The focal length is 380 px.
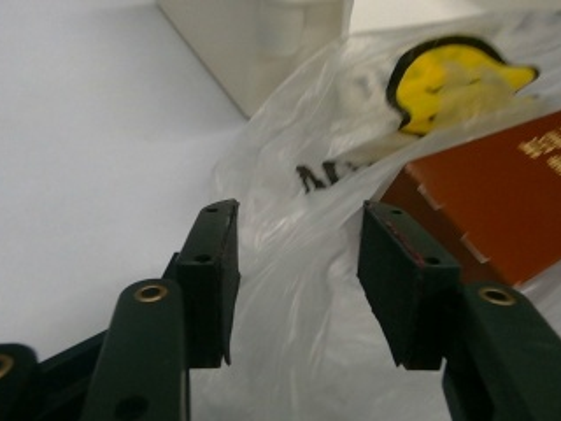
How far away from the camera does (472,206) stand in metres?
0.134

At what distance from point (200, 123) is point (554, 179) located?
163mm

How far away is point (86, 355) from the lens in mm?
63

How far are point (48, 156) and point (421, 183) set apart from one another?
165 mm

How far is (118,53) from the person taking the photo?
23.0 cm

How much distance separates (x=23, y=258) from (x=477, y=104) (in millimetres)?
214

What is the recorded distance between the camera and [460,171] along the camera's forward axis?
14.4 cm

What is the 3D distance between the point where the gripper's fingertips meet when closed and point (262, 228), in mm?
54

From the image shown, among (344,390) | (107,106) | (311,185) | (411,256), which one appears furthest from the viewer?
(107,106)

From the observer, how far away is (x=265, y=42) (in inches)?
6.28

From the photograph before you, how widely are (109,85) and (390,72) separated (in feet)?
0.498

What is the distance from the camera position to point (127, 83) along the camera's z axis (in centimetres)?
21.5

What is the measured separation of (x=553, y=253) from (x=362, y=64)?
102mm

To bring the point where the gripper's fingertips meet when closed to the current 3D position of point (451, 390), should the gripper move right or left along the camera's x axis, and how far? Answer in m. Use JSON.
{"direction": "right", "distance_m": 0.027}

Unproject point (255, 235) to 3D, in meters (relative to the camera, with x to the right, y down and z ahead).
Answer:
(-0.011, 0.011, 0.164)

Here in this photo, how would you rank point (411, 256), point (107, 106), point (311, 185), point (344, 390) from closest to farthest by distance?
point (411, 256) < point (344, 390) < point (311, 185) < point (107, 106)

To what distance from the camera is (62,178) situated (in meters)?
0.169

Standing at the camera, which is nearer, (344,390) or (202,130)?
(344,390)

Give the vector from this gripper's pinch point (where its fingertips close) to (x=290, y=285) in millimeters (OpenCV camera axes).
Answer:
(-1, 21, 33)

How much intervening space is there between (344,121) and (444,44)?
0.202 ft

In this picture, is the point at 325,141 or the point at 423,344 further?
the point at 325,141

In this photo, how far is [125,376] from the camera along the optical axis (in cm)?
5.1

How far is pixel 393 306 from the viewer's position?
0.084m

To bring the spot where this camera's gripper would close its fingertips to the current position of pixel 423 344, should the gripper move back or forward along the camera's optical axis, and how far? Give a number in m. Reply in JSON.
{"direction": "back", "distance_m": 0.037}

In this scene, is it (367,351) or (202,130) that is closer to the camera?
(367,351)

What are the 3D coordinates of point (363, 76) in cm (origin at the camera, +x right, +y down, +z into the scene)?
(3.7, -5.9, 17.0)

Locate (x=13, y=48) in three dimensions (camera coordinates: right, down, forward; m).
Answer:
(-0.159, -0.096, 0.217)
